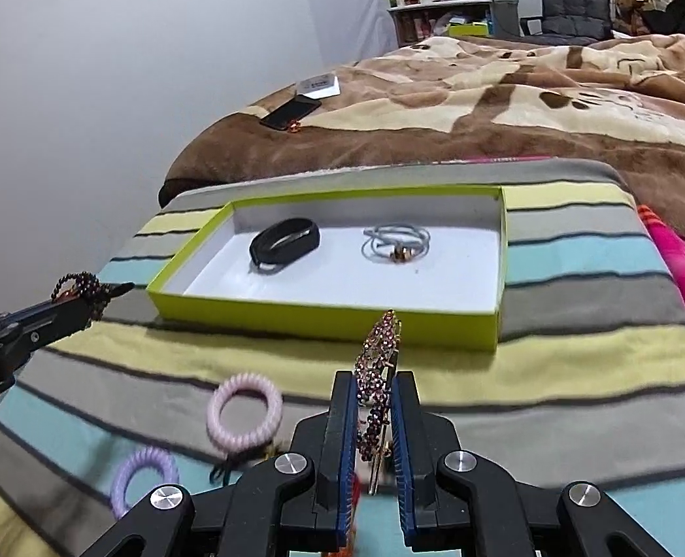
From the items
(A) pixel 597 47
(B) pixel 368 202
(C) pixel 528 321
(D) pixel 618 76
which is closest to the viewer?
(C) pixel 528 321

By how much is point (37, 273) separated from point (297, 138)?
120.5 cm

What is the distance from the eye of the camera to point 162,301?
312 mm

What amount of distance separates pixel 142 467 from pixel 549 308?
0.282 m

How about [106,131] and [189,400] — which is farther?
[106,131]

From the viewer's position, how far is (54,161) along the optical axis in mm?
1186

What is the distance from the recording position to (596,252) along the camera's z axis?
10.35 inches

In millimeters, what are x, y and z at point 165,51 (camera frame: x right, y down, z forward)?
(-751, -940, 1366)

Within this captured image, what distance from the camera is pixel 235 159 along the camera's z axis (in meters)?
0.829

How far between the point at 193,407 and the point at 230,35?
1.822 m

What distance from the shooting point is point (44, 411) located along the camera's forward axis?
0.271 meters

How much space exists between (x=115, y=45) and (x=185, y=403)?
5.219 ft

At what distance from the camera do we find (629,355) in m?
0.189

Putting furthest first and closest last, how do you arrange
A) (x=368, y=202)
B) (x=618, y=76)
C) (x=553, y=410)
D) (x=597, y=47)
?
(x=597, y=47), (x=618, y=76), (x=368, y=202), (x=553, y=410)

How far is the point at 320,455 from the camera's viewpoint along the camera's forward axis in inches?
3.25

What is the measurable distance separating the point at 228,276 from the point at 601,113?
0.723 metres

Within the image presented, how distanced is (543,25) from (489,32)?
38.0 cm

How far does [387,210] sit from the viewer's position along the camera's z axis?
1.186 ft

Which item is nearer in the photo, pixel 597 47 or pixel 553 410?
pixel 553 410

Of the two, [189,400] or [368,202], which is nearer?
[189,400]

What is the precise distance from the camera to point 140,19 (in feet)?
4.031

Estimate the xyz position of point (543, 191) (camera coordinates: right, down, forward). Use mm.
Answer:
(195, -86, 351)

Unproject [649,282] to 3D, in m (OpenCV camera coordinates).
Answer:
(0.216, 0.002, 0.224)
